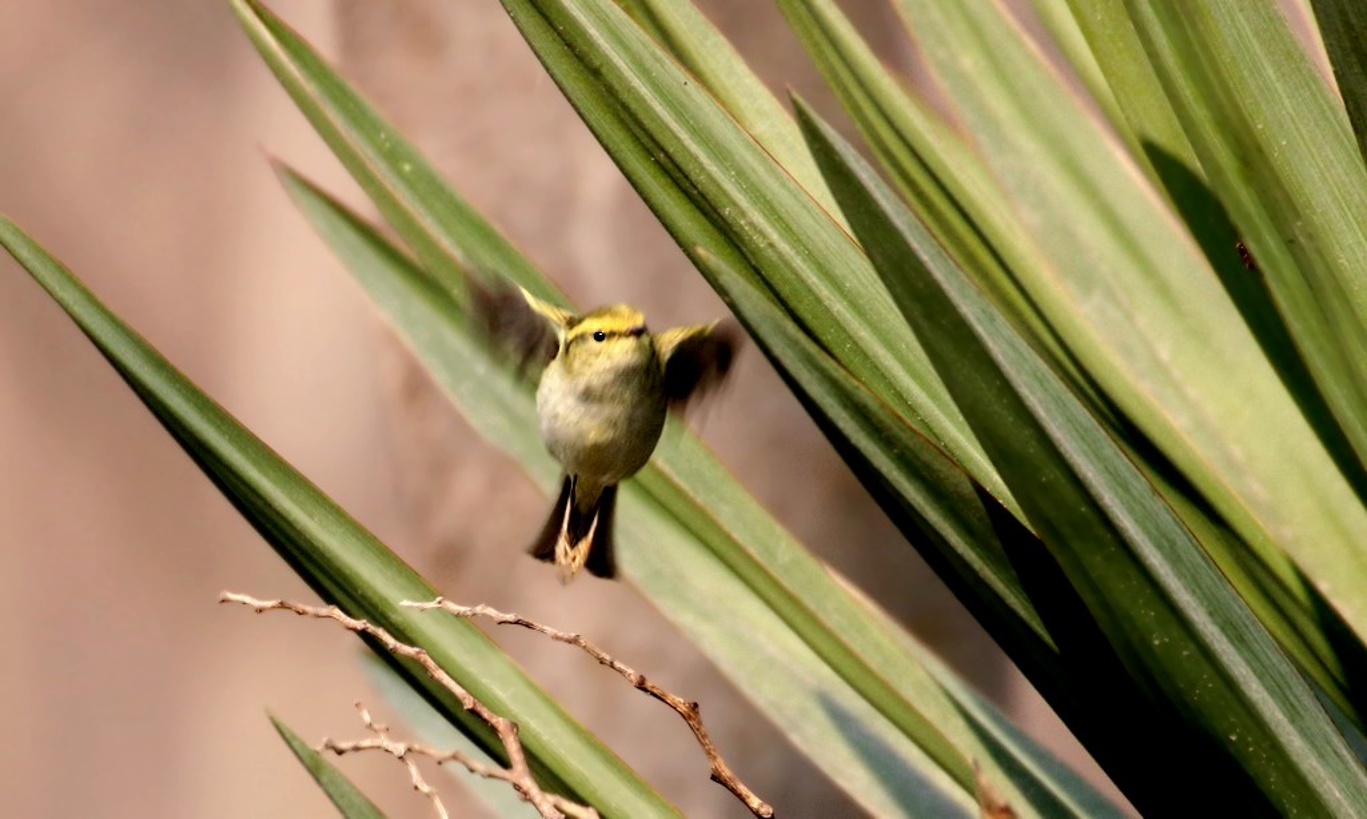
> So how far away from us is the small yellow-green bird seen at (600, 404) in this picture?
63.1 cm.
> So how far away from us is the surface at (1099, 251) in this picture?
70.1 cm.
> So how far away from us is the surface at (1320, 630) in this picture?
55.7 cm.
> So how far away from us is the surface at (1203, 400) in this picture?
66.3 cm.
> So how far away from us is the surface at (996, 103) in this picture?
71.4 cm.
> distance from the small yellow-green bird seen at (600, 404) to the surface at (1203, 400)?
19.6 cm.
